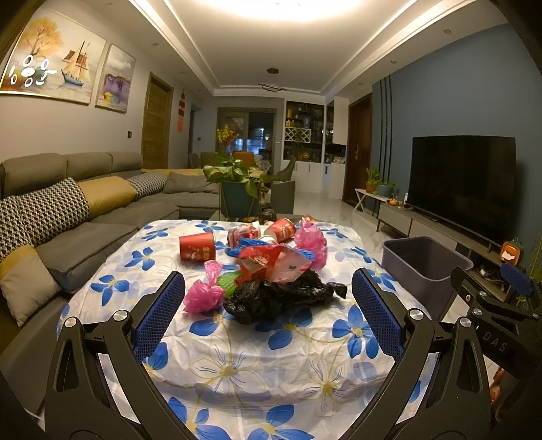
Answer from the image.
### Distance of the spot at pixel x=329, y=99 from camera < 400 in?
yes

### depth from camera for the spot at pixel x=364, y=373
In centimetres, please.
21.5 cm

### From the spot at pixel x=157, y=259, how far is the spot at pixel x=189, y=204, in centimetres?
140.2 cm

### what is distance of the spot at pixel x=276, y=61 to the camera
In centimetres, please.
296.9 cm

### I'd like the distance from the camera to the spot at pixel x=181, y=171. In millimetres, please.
2399 mm

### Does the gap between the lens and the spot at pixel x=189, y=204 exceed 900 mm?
yes

